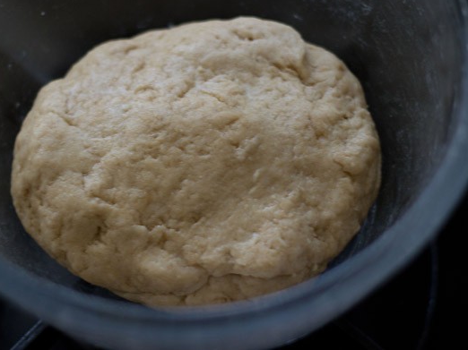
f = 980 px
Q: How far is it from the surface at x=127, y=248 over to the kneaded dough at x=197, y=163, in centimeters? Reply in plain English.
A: About 4.7 cm.
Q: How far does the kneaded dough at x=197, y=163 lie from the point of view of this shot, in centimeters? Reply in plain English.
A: Approximately 42.2 cm.
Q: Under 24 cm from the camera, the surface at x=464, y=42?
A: No.
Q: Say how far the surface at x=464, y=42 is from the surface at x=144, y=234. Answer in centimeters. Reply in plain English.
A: My estimate is 15.3 cm.
